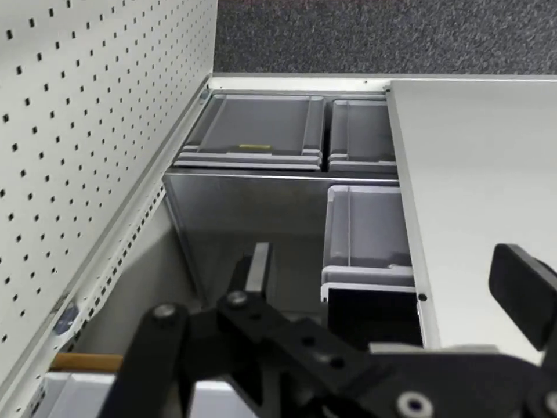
the closed door seen at (x=488, y=173) depth value:
0.889 meters
distant one of the point at (x=342, y=159), the point at (x=321, y=339):
the point at (x=342, y=159)
farther from camera (the point at (x=79, y=195) vs the point at (x=411, y=188)):
the point at (x=411, y=188)
